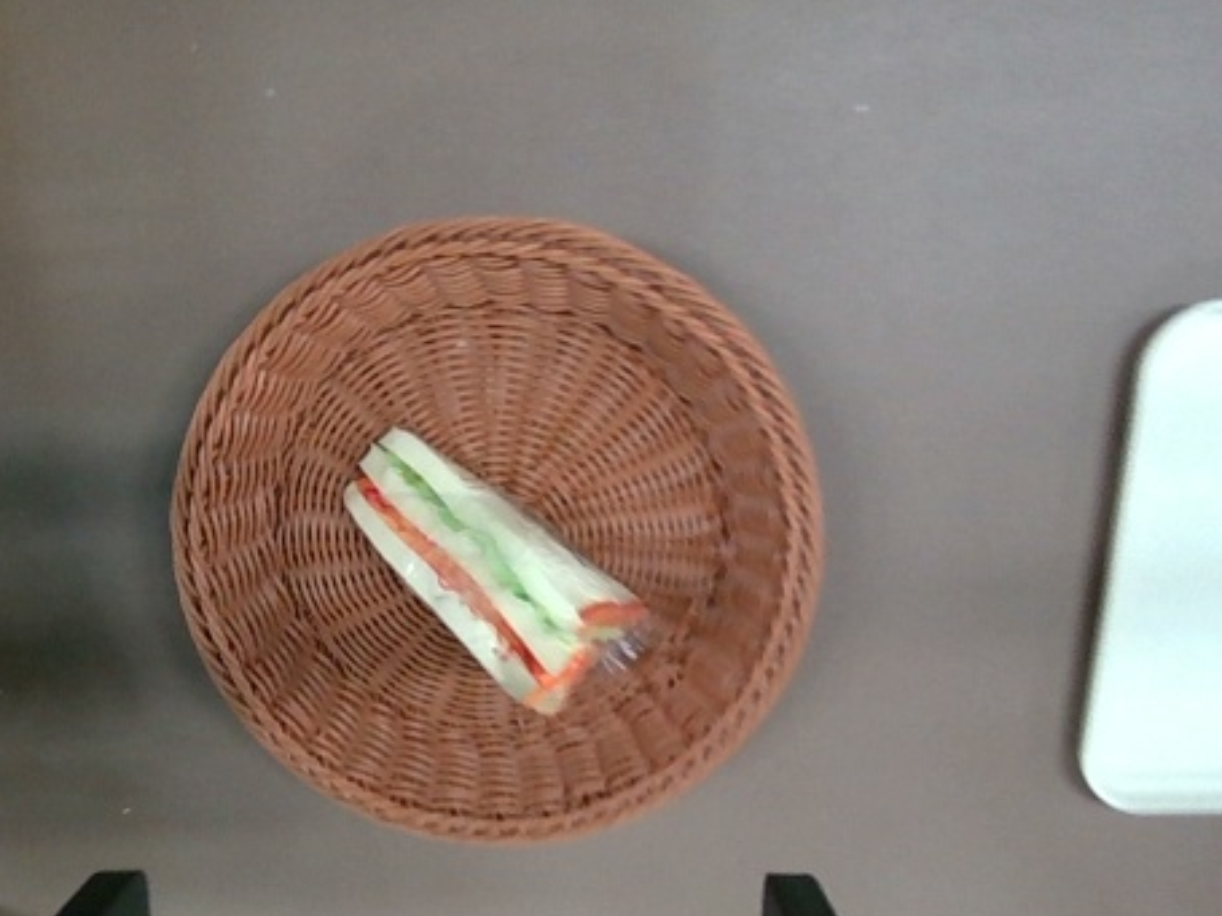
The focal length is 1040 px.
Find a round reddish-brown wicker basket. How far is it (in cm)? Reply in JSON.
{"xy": [723, 471], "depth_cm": 49.7}
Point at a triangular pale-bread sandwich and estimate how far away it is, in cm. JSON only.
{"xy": [487, 570], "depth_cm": 42.9}
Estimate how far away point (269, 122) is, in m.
0.472
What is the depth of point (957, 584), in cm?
52.9
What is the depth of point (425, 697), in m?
0.535
